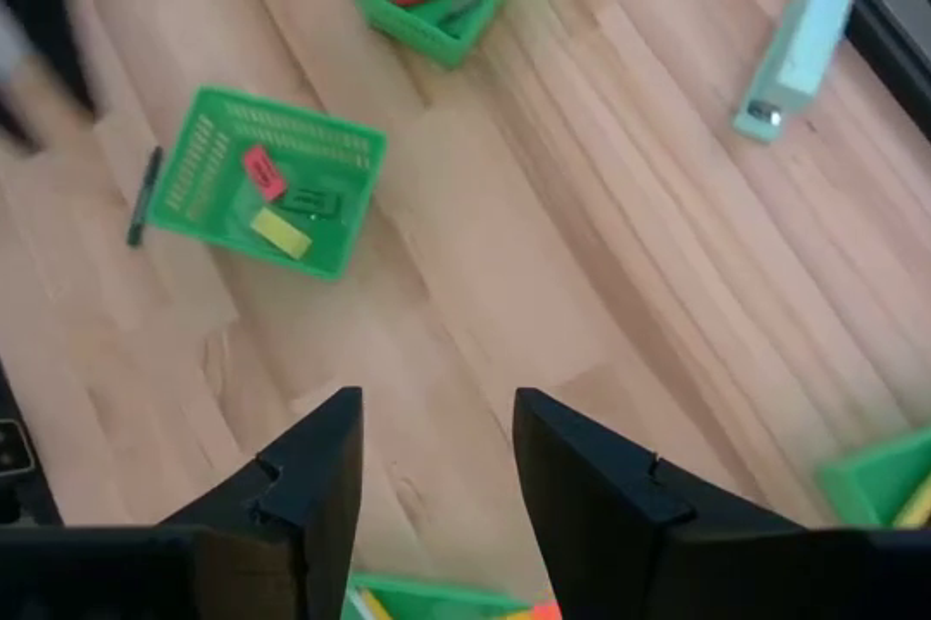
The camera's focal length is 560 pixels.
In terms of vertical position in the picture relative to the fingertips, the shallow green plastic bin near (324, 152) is further up.
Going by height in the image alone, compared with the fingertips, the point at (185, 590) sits lower.
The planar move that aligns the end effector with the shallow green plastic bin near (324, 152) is 0.062 metres to the left and 0.020 metres up.
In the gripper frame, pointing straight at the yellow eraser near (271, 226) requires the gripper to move down.
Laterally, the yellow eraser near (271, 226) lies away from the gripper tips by 0.105 metres to the left.
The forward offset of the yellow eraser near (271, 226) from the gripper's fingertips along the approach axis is 0.344 metres.
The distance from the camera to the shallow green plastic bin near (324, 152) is 0.441 metres.
